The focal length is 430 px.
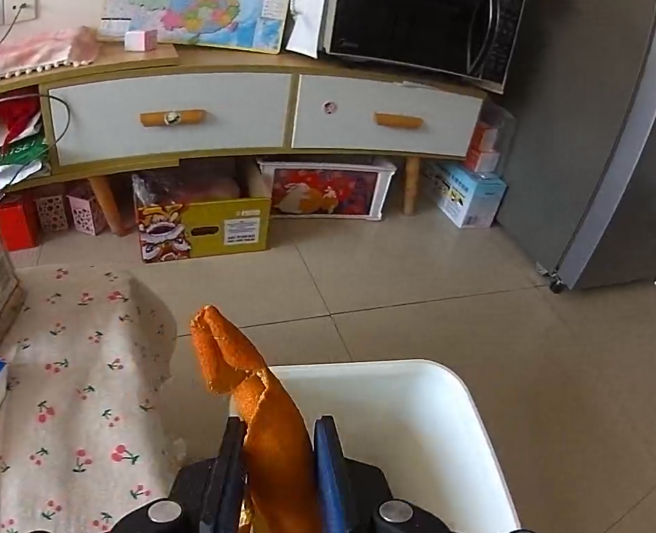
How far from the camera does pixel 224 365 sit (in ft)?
0.35

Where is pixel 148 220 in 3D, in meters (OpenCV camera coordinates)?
(-0.354, -0.099, 0.796)

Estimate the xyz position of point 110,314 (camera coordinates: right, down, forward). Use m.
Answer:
(-0.181, 0.037, 0.320)

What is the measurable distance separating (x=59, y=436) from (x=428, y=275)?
87.7 centimetres

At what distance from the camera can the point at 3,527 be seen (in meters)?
0.16

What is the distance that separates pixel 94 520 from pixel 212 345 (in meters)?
0.18

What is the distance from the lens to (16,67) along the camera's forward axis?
23.08 inches

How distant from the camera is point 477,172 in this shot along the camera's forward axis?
1.16 metres

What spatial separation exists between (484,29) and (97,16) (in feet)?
2.87

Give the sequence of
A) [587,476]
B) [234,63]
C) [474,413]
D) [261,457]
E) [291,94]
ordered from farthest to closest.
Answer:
[291,94]
[234,63]
[587,476]
[474,413]
[261,457]

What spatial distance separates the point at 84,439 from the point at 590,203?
1090 mm

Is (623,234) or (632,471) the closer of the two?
(632,471)

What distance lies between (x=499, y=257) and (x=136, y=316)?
1022mm

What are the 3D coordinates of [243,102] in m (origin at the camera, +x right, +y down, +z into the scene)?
(-0.159, -0.334, 0.799)

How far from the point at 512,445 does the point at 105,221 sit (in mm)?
992

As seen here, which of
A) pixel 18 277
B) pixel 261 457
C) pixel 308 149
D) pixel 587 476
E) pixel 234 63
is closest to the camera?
pixel 261 457

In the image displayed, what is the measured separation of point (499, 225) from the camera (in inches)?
49.48

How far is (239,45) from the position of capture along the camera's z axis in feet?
2.79

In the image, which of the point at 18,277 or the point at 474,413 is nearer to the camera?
the point at 18,277

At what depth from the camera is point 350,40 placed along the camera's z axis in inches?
29.30

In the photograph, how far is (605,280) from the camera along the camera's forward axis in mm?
1041

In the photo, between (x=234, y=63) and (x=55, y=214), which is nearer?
(x=234, y=63)

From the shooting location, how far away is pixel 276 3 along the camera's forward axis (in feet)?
2.72
